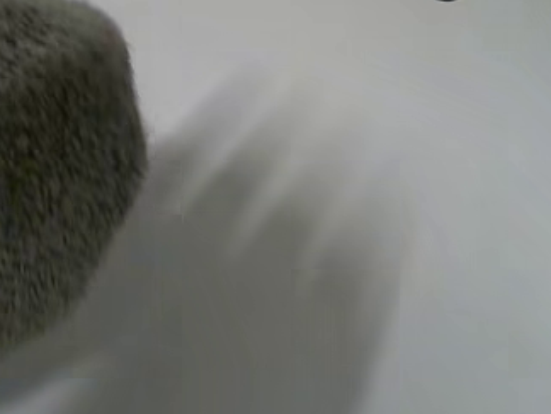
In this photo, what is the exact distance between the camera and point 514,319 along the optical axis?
0.928 feet

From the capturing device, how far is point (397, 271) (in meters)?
0.280

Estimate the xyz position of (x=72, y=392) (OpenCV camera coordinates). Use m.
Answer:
(-0.062, 0.057, 0.205)

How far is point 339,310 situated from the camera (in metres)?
0.259

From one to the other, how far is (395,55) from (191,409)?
0.249m

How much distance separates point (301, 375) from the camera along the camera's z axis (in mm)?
237

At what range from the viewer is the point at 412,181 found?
1.042 feet

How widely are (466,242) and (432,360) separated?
0.209 ft

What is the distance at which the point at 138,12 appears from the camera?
352mm

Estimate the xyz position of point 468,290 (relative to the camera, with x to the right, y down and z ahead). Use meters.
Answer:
(0.075, 0.032, 0.285)

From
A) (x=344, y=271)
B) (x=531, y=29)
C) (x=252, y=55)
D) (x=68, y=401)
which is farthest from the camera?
(x=531, y=29)

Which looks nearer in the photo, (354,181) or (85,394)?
(85,394)

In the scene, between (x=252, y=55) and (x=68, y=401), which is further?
(x=252, y=55)

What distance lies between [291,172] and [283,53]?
9.3 centimetres

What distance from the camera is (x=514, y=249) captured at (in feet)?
1.009

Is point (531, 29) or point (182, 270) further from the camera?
point (531, 29)

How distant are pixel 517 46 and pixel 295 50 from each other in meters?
0.166

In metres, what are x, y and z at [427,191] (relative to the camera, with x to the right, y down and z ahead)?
(0.067, -0.008, 0.316)

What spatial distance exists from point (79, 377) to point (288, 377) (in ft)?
0.228

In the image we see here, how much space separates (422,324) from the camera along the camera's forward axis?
26.7 centimetres

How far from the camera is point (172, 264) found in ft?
0.808

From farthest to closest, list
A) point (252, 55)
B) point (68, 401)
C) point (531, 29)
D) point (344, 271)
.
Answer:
point (531, 29) > point (252, 55) > point (344, 271) > point (68, 401)
